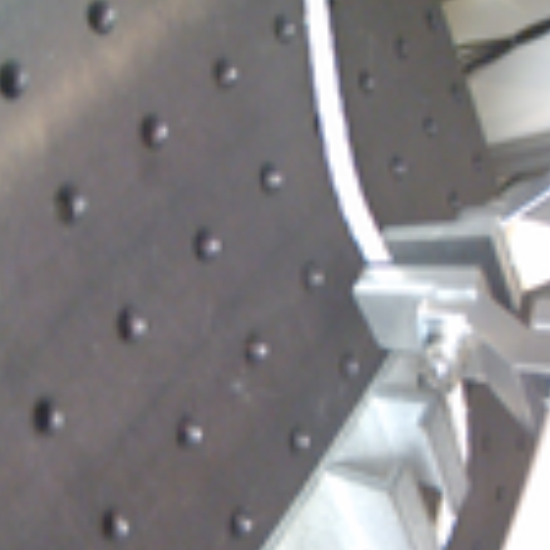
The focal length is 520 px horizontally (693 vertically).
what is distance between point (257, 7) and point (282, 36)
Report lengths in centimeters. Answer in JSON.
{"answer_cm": 1.2}
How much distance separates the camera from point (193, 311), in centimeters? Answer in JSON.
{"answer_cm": 12.3}
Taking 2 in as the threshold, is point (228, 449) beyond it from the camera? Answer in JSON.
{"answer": true}
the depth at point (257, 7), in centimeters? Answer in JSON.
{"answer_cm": 13.8}
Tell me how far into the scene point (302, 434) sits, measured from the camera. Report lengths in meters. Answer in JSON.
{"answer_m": 0.144}
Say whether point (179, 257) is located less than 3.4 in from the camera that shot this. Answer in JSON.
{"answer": false}
